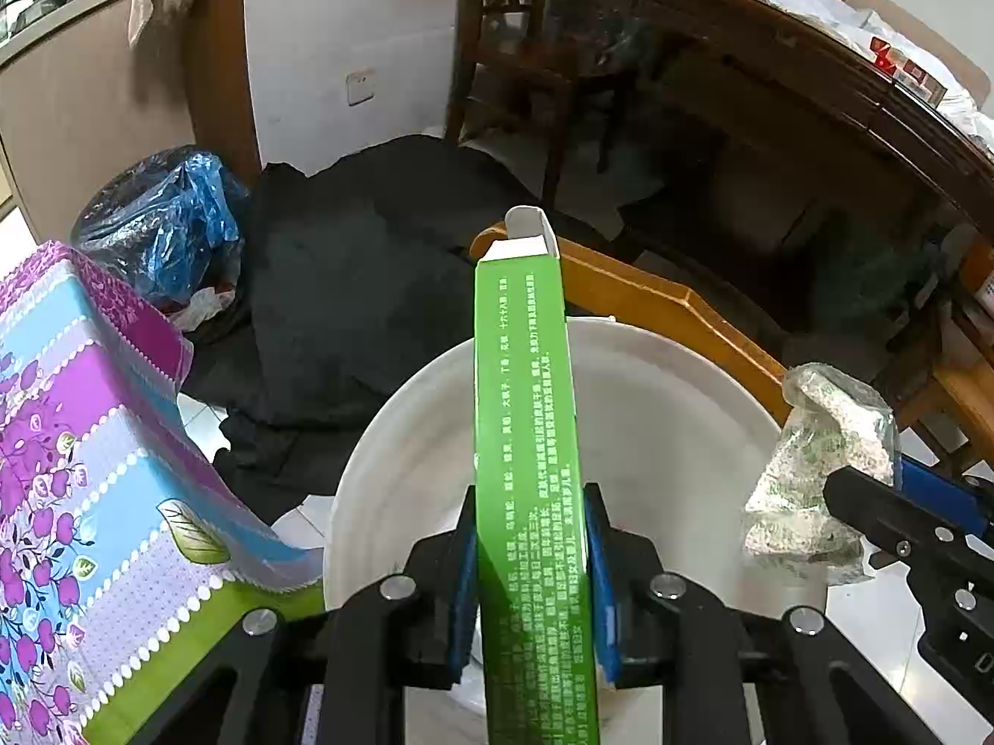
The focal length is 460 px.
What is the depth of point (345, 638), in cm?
6.3
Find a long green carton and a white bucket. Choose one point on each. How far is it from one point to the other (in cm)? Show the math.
Long green carton: at (536, 628), depth ≈ 8.9 cm
White bucket: at (677, 442), depth ≈ 28.9 cm
Difference in the image plane ≈ 9.5 cm
Depth difference = 28.9 - 8.9 = 20.0 cm
Distance = √(difference in the image plane² + depth difference²) = √(9.5² + 20.0²) = 22.1 cm
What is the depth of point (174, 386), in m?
0.437
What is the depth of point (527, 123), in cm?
141.3
